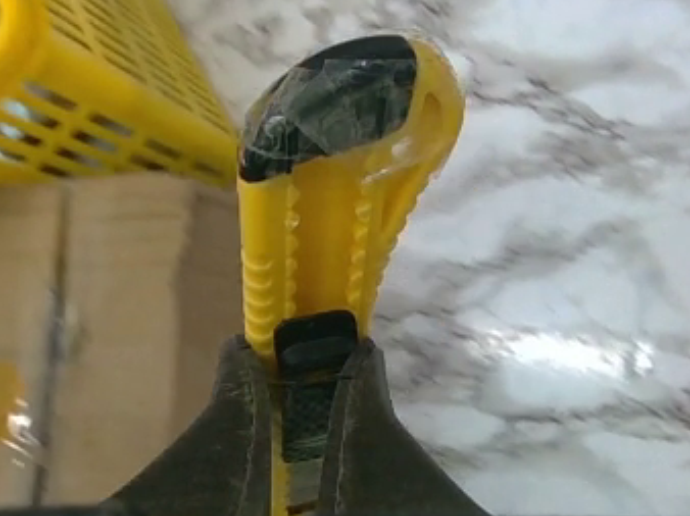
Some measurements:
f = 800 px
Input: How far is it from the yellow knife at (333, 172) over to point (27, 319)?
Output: 34.3 centimeters.
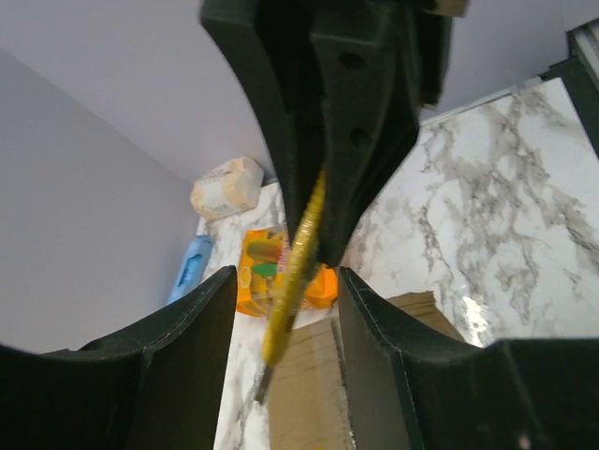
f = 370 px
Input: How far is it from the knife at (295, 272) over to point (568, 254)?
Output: 37.4 centimeters.
